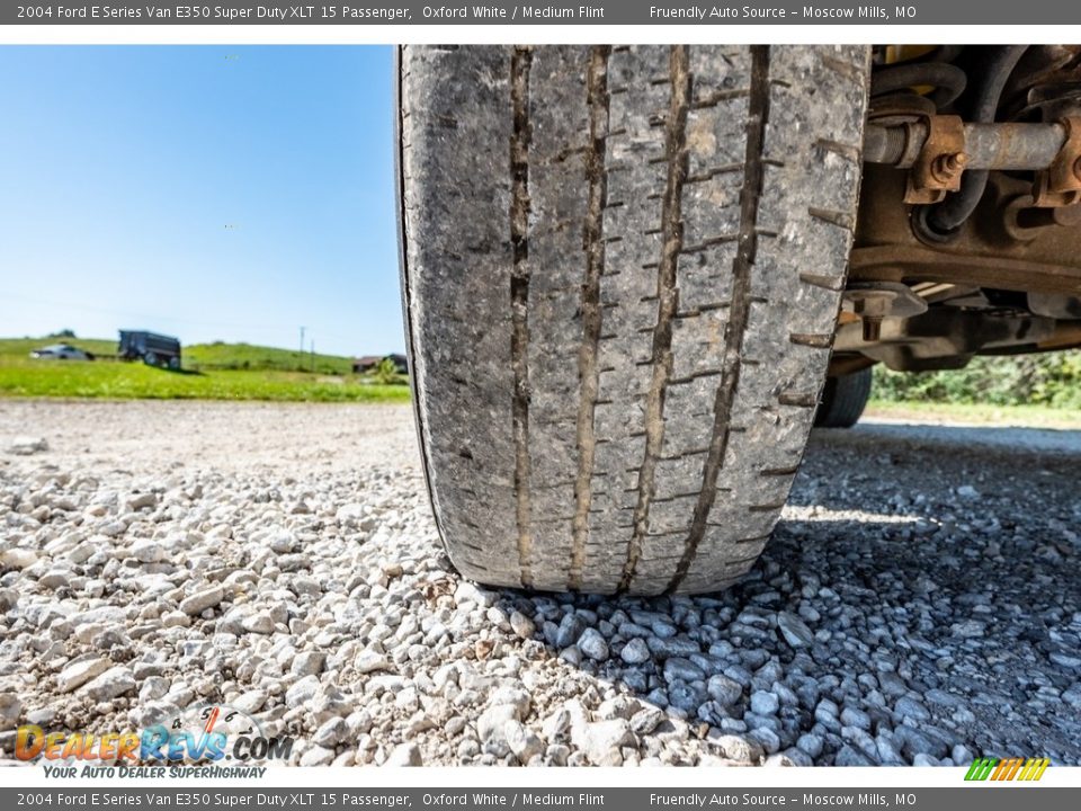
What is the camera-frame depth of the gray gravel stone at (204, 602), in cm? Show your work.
Opposite edges: (180, 610), (224, 588)
Actual span parallel to the image plane ~ 3.1 cm
Span in pixels = sqrt((224 - 180)**2 + (610 - 588)**2) = 49 px
Focal length ~ 570 px
Distance from the camera = focal length * actual span / span in pixels = 570 * 3.1 / 49 = 36.1 cm
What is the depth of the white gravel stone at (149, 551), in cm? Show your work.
Opposite edges: (131, 552), (166, 552)
Actual span parallel to the image plane ~ 2.6 cm
Span in pixels = 166 - 131 = 35 px
Distance from the camera = focal length * actual span / span in pixels = 570 * 2.6 / 35 = 42.3 cm
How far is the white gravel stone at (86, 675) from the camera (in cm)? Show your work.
Opposite edges: (57, 688), (109, 659)
Actual span parallel to the image plane ~ 3.1 cm
Span in pixels = sqrt((109 - 57)**2 + (688 - 659)**2) = 60 px
Distance from the camera = focal length * actual span / span in pixels = 570 * 3.1 / 60 = 29.4 cm
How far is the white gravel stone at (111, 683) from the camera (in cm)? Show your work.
Opposite edges: (88, 698), (132, 671)
Actual span parallel to the image plane ~ 2.6 cm
Span in pixels = sqrt((132 - 88)**2 + (698 - 671)**2) = 52 px
Distance from the camera = focal length * actual span / span in pixels = 570 * 2.6 / 52 = 28.5 cm
